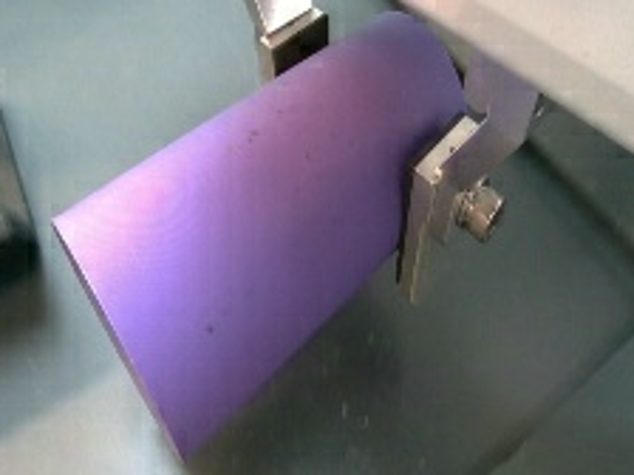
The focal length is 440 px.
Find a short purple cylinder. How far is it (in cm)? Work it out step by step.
Location: (216, 258)
Opposite edges: (114, 341), (423, 146)
Span in the image = sqrt((423 - 114)^2 + (341 - 146)^2) = 365 px
Actual span: about 8.7 cm
Distance from the camera = focal length * actual span / span in the image = 440 * 8.7 / 365 = 10.5 cm
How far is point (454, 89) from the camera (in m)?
0.13
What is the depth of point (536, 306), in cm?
17.5
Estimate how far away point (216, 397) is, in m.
0.10
